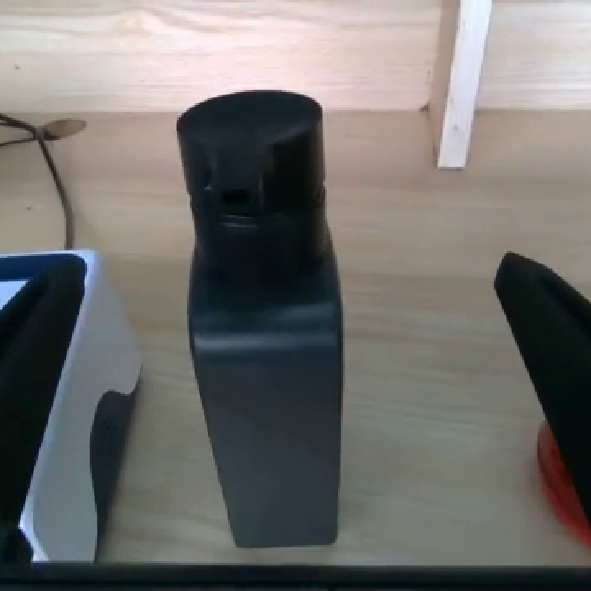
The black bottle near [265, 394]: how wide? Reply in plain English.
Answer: Around 0.034 m, I'd say.
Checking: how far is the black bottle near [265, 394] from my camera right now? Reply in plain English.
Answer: About 0.128 m from the camera.
